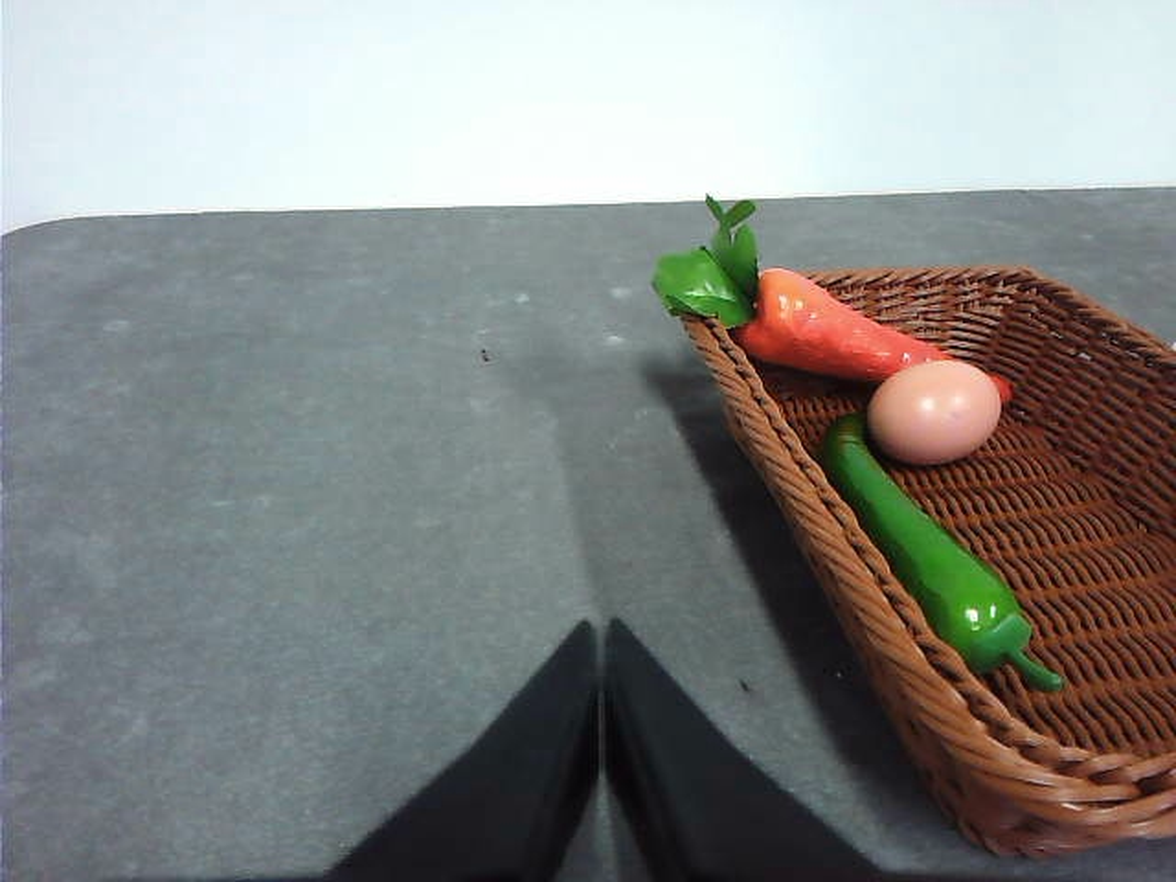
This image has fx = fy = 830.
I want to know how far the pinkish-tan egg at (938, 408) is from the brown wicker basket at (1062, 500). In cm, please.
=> approx. 6.6 cm
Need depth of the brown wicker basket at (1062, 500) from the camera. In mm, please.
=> approx. 350 mm
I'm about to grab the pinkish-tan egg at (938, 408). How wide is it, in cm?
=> approx. 5.4 cm
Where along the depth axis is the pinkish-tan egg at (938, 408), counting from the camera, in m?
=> approx. 0.346 m
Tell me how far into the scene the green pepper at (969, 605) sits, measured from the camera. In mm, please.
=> approx. 253 mm
